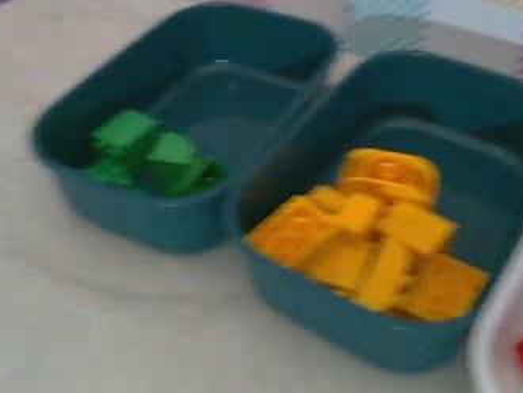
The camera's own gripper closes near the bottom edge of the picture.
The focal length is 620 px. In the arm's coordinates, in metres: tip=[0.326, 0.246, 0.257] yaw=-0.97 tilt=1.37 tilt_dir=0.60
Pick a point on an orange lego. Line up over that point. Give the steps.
Orange lego: pixel (408, 222)
Spot straight below the gripper: below the image
Offset right in the image ≈ 0.081 m
Offset up in the image ≈ 0.228 m
Image right, in the arm's axes = (cos(yaw), sin(yaw)) = (cos(-0.97), sin(-0.97)) = (0.565, -0.825)
Image up, in the arm's axes = (-sin(yaw), cos(yaw)) = (0.825, 0.565)
Move = offset right × image right + offset up × image up = 0.081 × (0.565, -0.825) + 0.228 × (0.825, 0.565) = (0.234, 0.062) m
New position = tip + move = (0.326, 0.246) + (0.234, 0.062) = (0.560, 0.308) m
Length of the move = √(0.234² + 0.062²) = 0.242 m
Lined up before the move (within 0.02 m)? 0.242 ≥ 0.02, so no
